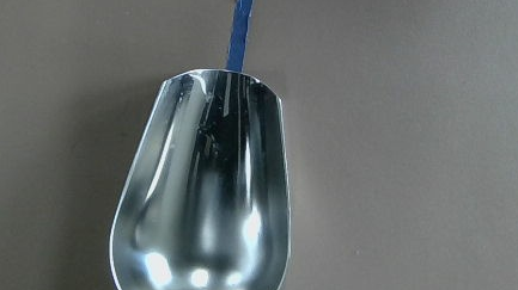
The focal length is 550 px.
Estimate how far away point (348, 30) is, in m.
0.333
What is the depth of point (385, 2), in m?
0.331
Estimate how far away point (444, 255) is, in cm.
32.6
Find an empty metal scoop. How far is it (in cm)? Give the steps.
Pixel: (201, 203)
Opposite edges: (117, 206), (288, 206)
Apparent size = 288 − 117 = 171 px
Actual size ≈ 9.5 cm
Depth = focal length × actual size / apparent size = 550 × 9.5 / 171 = 30.6 cm
